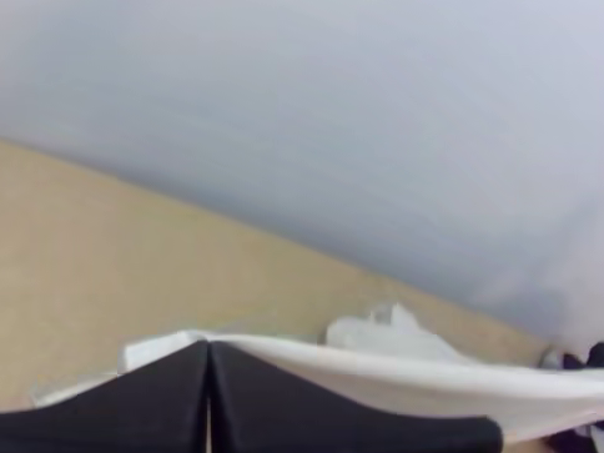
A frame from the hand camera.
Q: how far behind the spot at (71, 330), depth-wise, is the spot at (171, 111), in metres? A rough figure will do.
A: 0.09
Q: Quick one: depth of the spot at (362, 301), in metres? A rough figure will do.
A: 0.57
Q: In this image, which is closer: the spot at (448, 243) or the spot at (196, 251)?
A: spot at (196, 251)
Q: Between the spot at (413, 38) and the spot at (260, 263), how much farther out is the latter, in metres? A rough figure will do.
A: 0.13
